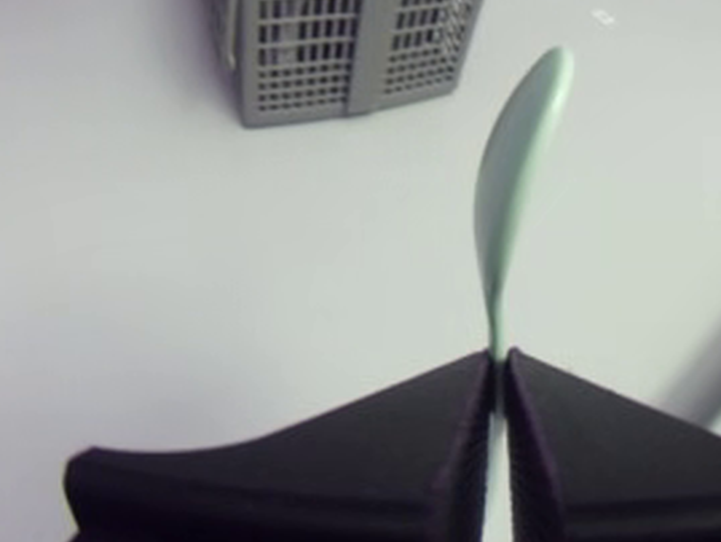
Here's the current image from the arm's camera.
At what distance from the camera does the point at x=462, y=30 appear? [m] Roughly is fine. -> Looks like 0.34 metres.
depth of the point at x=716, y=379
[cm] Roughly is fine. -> Around 29 centimetres.
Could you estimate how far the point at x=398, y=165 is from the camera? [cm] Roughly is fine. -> About 35 centimetres from the camera.
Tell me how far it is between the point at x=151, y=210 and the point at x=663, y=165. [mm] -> About 328 millimetres.
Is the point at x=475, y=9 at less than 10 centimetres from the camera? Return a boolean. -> false
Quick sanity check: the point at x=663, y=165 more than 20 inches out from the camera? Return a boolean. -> false
